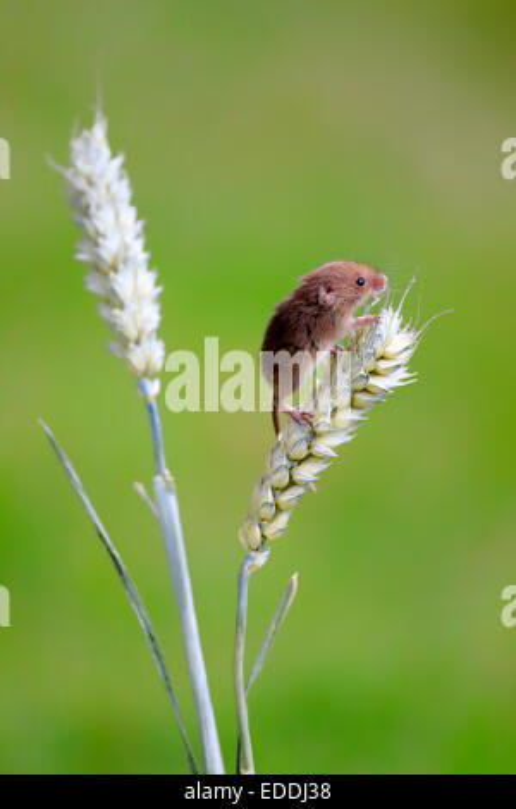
The distance from the blade of grass at (129, 592) to the wheat stalk at (136, 352) is 7 cm.
Seen from the camera, the wheat stalk at (136, 352) lies at a depth of 34 cm.
For the brown mouse at (313, 326) versus the plant stem at (183, 589), closer to the camera is the plant stem.
The distance from the camera to point (313, 460) is 37 cm.
